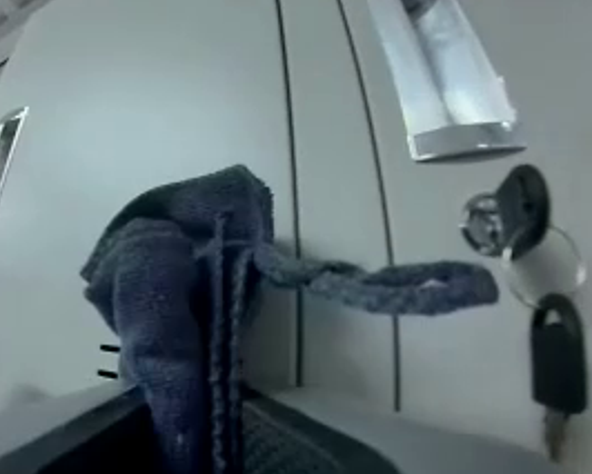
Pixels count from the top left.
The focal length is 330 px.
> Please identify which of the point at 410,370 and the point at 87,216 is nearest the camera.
The point at 410,370
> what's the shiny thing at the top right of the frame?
silver metal handle
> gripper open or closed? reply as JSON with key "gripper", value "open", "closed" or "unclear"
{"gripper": "unclear"}
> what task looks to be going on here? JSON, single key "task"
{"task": "handling a dark blue cloth with a loop in front of a cabinet, exact goal unclear"}
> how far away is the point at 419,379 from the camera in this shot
0.105 m
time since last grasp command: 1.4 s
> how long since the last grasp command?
1.4 s
